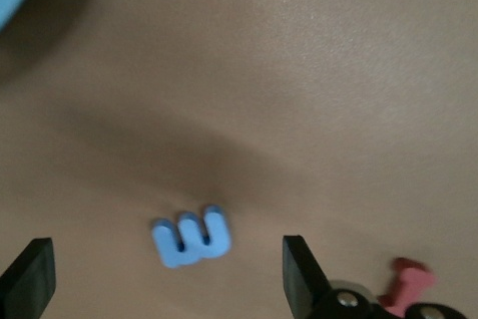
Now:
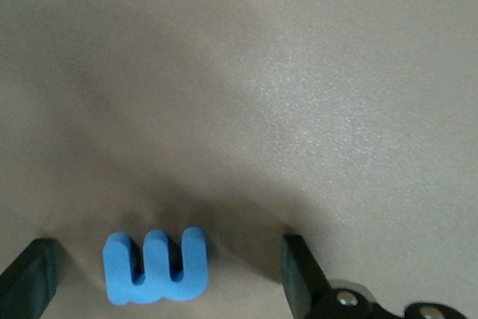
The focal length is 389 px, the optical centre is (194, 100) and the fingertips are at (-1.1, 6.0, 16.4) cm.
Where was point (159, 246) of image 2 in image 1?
[190, 223]
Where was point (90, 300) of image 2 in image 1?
[152, 267]
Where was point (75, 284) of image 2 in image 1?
[138, 258]
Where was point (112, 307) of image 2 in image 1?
[169, 270]
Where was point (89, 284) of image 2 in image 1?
[148, 257]
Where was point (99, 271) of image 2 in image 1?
[152, 247]
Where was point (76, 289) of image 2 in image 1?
[140, 262]
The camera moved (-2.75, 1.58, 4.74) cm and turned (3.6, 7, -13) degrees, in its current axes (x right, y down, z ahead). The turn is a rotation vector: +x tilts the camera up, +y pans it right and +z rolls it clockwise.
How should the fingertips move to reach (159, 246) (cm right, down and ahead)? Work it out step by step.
Same point in image 1: (190, 223)
Lens distortion: small
Corrected for the turn = (190, 223) rotated by (-3.6, -7, 13) degrees = (110, 242)
Parallax in x = 110 - 159 = -49 px
Pixels from centre = 110 - 194 = -84 px
Depth = (focal length * move right - pixels from centre * move ahead) / parallax = (389 * (-2.75) - (-84) * 4.74) / (-49) = (-1069.75 - (-398.16)) / (-49) = -671.59 / (-49) = 13.7 cm
Right of the camera = (x - centre x) * depth / focal length = (159 - 194) * 13.7 / 389 = -1.2 cm
Down from the camera = (y - centre y) * depth / focal length = (246 - 100) * 13.7 / 389 = 5.1 cm
Offset = (right, down, depth) - fingertips = (-1.2, 5.1, 13.7) - (-1.1, 6.0, 16.4) = (-0.1, -0.9, -2.7) cm
Is that point where the fingertips would close? maybe
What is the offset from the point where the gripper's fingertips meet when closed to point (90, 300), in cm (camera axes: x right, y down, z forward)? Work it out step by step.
Same point in image 1: (152, 267)
Lens distortion: small
Corrected for the turn = (152, 267) rotated by (-3.6, -7, 13) degrees = (60, 281)
Parallax in x = 60 - 90 = -30 px
Pixels from centre = 60 - 194 = -134 px
Depth = (focal length * move right - pixels from centre * move ahead) / parallax = (389 * (-2.75) - (-134) * 4.74) / (-30) = (-1069.75 - (-635.16)) / (-30) = -434.59 / (-30) = 14.5 cm
Right of the camera = (x - centre x) * depth / focal length = (90 - 194) * 14.5 / 389 = -3.9 cm
Down from the camera = (y - centre y) * depth / focal length = (300 - 100) * 14.5 / 389 = 7.5 cm
Offset = (right, down, depth) - fingertips = (-3.9, 7.5, 14.5) - (-1.1, 6.0, 16.4) = (-2.8, 1.5, -1.9) cm
Is that point where the fingertips would close? maybe
